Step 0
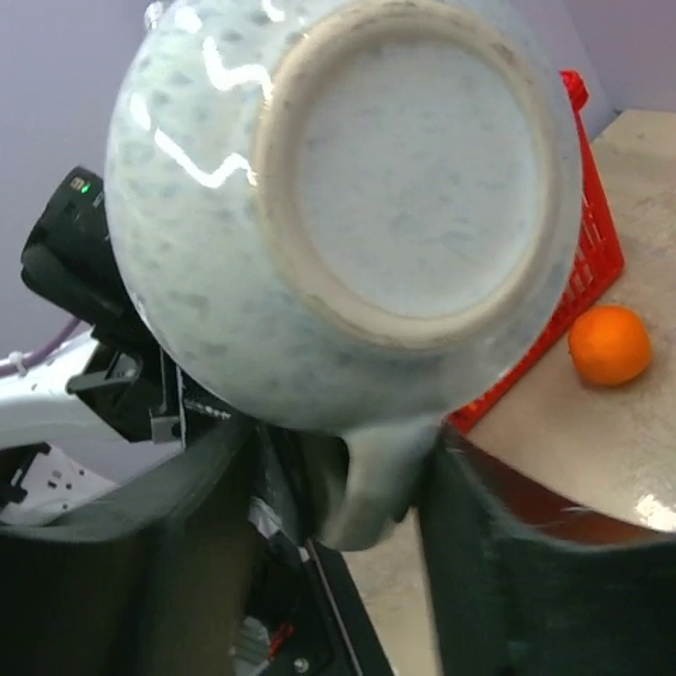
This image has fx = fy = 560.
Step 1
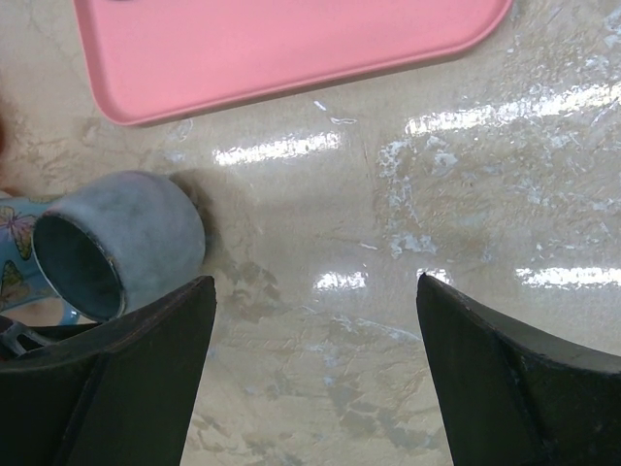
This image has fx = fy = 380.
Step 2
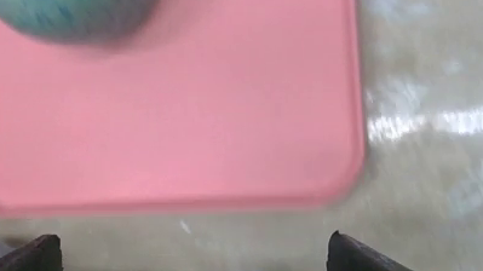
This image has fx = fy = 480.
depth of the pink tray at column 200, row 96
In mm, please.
About 307 millimetres.
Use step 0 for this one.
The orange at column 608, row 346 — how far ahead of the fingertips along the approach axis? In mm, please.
About 243 millimetres.
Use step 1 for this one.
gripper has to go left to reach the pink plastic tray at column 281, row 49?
Yes.
